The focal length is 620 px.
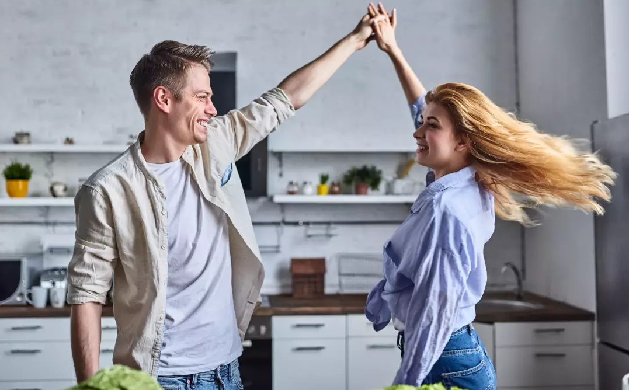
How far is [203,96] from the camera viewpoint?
1.76 meters

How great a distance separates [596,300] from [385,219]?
1511 millimetres

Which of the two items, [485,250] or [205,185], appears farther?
[485,250]

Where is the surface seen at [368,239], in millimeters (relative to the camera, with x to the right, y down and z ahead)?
(384, 316, 4376)

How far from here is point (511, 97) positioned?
443cm

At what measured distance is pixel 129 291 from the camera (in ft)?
5.56

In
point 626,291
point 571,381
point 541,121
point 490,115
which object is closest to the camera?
point 490,115

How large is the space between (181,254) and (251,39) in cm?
287

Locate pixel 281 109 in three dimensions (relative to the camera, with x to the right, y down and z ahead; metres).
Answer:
(-0.11, -0.27, 1.96)

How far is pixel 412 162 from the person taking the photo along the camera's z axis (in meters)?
4.21

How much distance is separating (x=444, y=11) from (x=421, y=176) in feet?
3.89

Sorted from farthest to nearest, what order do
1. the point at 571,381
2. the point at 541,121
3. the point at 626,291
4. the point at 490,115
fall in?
the point at 541,121 > the point at 571,381 > the point at 626,291 > the point at 490,115

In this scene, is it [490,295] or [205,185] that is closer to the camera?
[205,185]

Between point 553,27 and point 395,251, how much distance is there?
110 inches

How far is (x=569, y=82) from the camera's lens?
3654 mm

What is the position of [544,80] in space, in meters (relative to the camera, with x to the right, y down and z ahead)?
(1.49, -0.74, 4.02)

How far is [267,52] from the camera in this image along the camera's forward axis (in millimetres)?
4293

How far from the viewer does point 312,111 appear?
14.2ft

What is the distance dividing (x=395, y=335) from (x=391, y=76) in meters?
1.82

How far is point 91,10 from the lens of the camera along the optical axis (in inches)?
167

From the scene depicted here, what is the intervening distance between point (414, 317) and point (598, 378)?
2257mm

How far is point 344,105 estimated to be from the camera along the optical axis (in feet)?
14.3

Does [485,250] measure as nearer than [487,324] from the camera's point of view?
No
